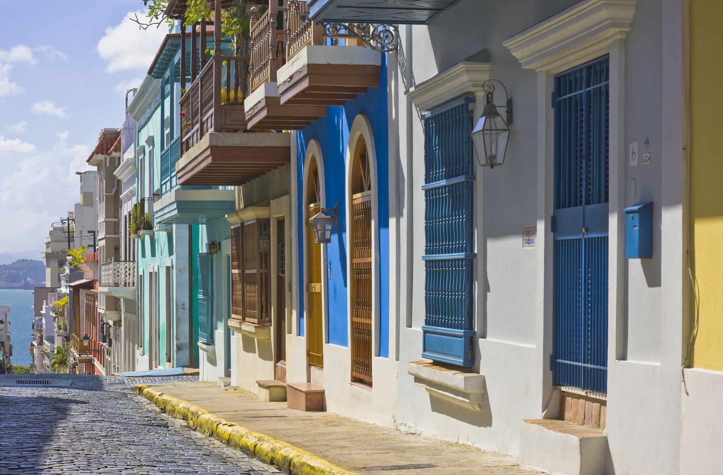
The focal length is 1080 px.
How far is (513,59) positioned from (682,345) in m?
3.03

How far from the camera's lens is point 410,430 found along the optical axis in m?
10.2

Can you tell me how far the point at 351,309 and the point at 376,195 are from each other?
1599 mm

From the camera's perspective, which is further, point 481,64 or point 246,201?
point 246,201

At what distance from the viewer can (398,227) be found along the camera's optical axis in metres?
10.5

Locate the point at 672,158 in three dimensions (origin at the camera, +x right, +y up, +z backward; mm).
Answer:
(1681, 425, -5840)

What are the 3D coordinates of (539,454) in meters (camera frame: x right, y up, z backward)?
(1.15, -1.40, -6.98)

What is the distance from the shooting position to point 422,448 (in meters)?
8.74

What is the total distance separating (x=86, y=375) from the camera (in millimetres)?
24500

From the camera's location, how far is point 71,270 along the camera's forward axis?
6688 cm

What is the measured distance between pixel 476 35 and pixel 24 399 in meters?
9.64

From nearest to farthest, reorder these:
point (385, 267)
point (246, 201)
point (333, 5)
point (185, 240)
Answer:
point (333, 5) < point (385, 267) < point (246, 201) < point (185, 240)

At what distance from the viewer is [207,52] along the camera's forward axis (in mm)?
22750

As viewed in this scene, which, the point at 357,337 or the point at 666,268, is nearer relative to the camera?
the point at 666,268

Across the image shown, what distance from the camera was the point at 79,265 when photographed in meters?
58.4

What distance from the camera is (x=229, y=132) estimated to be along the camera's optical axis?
15391 millimetres

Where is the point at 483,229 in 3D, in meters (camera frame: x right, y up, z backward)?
(0.97, 0.06, -8.56)

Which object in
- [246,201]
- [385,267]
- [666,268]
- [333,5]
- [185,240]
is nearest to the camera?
[666,268]

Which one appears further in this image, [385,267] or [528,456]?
[385,267]

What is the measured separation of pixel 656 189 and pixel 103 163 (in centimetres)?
4547

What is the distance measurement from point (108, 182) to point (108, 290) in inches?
460

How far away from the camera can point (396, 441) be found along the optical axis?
9.35m

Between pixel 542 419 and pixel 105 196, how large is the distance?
42.0 m
